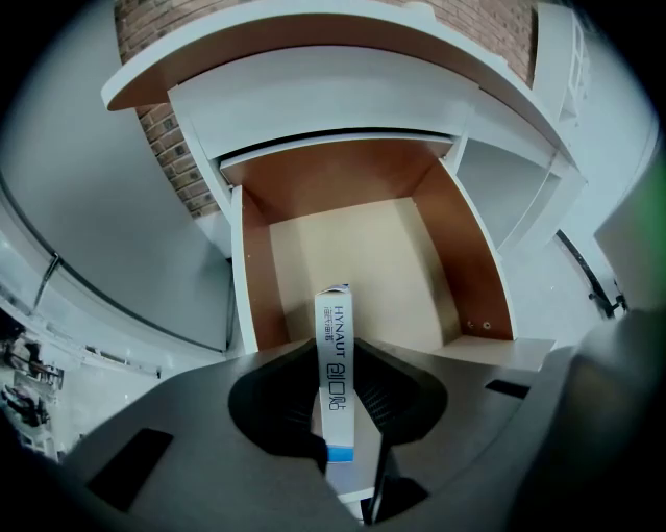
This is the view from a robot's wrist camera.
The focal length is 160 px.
viewer distance to the surface at (x=243, y=174):
139 mm
measured depth of the surface at (x=241, y=247):
131 mm
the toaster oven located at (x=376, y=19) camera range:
Toaster oven not found
dist the surface at (x=325, y=333) to the small box located at (x=336, y=358):
17 mm
lens-to-drawer located at (x=334, y=182) distance:
191 mm
